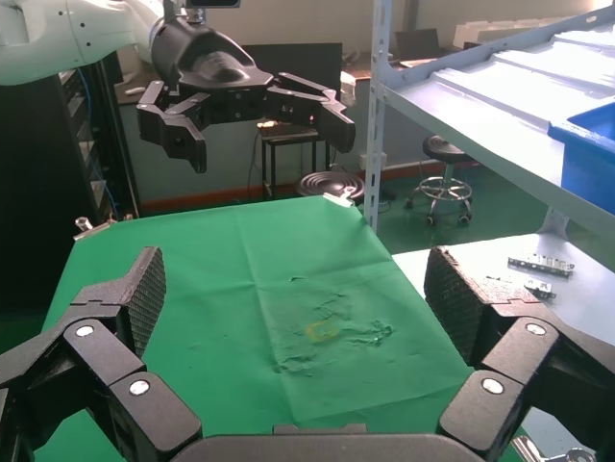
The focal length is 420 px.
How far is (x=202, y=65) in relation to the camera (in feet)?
1.227

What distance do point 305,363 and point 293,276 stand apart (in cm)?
19.6

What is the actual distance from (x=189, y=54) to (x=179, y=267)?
0.464 m

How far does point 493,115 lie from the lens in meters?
0.641

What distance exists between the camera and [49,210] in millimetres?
1737

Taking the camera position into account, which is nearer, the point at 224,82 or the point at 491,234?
the point at 224,82

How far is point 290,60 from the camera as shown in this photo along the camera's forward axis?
2.312 metres

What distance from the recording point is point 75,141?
164.3cm

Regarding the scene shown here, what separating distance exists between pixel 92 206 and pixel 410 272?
4.813 feet

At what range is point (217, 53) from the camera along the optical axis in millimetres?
385

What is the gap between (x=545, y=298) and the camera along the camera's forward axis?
0.843 m

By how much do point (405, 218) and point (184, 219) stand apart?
200.0 cm

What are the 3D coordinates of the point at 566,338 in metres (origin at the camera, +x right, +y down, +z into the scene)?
(0.060, 0.025, 0.102)

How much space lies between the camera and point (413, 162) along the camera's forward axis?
10.346 ft

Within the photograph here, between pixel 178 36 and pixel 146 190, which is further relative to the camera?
pixel 146 190

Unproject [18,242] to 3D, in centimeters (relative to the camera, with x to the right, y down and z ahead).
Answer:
(-129.6, 4.9, 176.6)

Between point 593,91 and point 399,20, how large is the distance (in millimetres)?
2557

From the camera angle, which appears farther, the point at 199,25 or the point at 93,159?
the point at 93,159

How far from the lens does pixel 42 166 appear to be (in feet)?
5.394

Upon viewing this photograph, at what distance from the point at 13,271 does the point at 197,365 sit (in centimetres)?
174.5

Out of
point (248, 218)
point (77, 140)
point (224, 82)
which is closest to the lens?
point (224, 82)

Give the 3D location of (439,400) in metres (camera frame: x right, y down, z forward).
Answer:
(0.162, 0.210, 0.529)

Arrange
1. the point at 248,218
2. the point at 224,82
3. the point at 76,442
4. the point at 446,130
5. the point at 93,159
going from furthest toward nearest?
the point at 93,159 → the point at 248,218 → the point at 446,130 → the point at 76,442 → the point at 224,82
